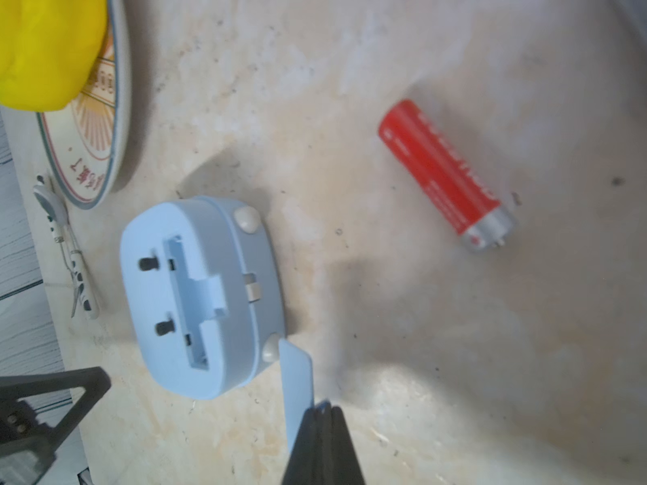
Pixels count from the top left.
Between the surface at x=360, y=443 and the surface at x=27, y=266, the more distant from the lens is the surface at x=27, y=266.
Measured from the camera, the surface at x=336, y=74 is 4 in away.
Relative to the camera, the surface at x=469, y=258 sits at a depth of 3 in.
